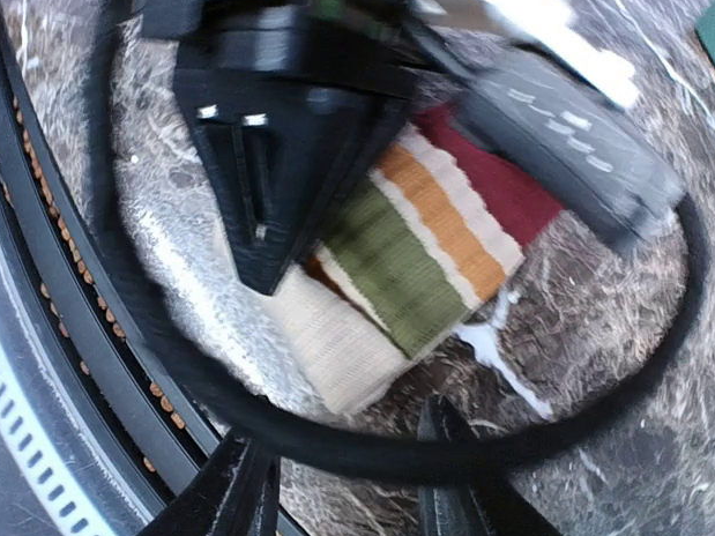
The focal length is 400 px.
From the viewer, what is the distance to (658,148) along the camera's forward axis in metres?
0.17

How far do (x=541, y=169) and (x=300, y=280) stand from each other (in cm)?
9.2

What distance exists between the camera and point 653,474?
14.7 cm

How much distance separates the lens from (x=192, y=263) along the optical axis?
0.539 ft

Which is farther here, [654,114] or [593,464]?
[654,114]

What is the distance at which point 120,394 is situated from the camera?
15.6 cm

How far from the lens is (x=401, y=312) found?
0.14 m

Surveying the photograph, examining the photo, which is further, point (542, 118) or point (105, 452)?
point (105, 452)

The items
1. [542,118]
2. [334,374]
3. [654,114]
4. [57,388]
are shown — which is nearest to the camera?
[542,118]

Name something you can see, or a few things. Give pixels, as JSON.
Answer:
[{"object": "black cable", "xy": [322, 444]}]

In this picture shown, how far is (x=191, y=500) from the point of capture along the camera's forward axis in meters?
0.04

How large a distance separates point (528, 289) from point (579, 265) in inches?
1.15

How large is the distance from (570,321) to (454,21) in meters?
0.13

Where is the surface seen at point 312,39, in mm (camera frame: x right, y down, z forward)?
(-8, -44, 67)

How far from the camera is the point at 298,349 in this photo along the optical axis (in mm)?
135

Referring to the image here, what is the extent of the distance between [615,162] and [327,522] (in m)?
0.17

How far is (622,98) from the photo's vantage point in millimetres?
59

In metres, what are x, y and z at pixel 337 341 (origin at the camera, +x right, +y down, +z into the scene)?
(-0.007, 0.025, 0.134)
